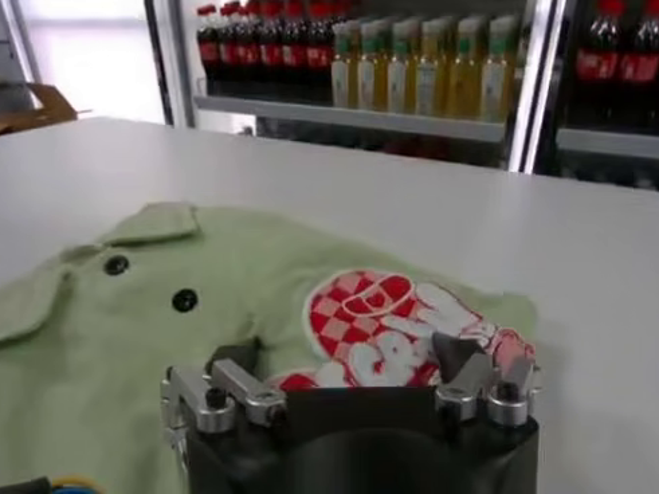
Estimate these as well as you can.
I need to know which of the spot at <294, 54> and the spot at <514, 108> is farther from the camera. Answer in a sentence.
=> Between the spot at <514, 108> and the spot at <294, 54>, the one that lies farther from the camera is the spot at <294, 54>.
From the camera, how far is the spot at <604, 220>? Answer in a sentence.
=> The distance from the camera to the spot at <604, 220> is 369 mm.
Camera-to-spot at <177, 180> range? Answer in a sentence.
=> Seen from the camera, the spot at <177, 180> lies at a depth of 484 mm.
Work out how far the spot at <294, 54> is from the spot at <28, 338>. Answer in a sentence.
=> The Euclidean distance from the spot at <294, 54> to the spot at <28, 338> measures 1033 mm.
